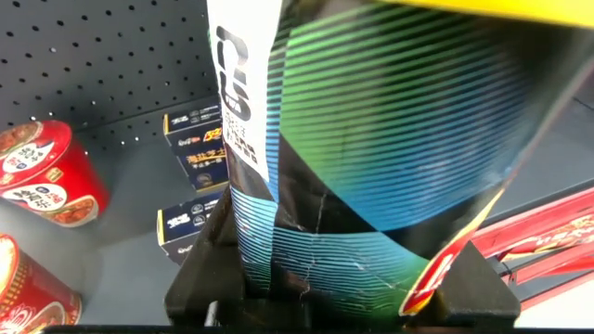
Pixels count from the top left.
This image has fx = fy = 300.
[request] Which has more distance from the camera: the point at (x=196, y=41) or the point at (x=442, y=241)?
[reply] The point at (x=196, y=41) is further away.
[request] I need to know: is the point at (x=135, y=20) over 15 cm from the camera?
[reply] yes
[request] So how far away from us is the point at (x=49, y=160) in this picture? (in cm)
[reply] Roughly 30.7 cm from the viewpoint.
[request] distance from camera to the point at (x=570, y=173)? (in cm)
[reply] Somewhere near 39.6 cm.
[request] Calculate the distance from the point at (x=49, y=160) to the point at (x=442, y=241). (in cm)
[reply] Approximately 37.7 cm.
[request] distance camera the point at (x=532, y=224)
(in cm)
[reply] That's 36.2 cm.
